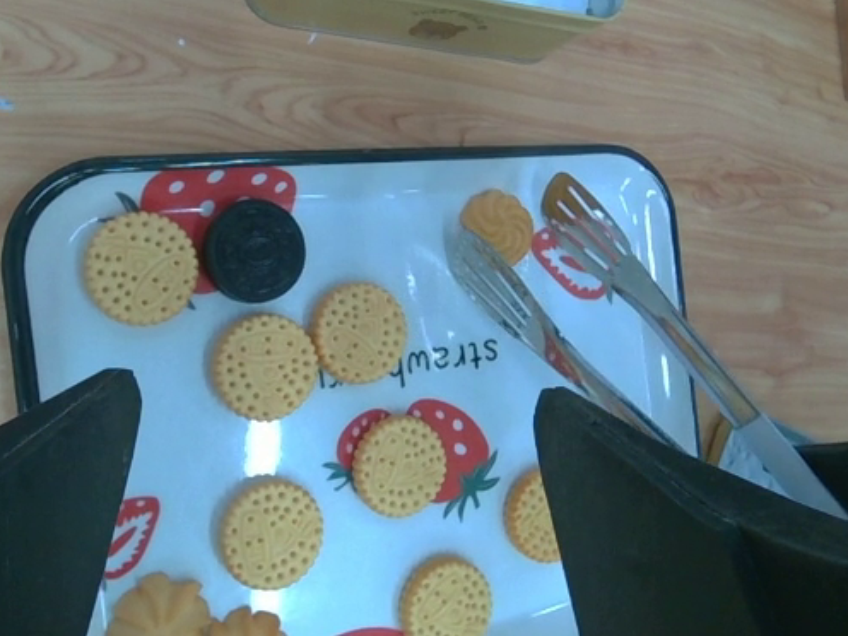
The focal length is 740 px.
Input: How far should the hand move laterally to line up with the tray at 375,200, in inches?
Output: right 0.6
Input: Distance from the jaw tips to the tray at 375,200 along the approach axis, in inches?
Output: 7.5
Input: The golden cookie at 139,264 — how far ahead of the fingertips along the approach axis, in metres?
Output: 0.127
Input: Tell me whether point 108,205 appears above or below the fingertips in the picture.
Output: above
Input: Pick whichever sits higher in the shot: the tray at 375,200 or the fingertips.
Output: the tray at 375,200
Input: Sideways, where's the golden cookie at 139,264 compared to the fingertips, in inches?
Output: left 3.3
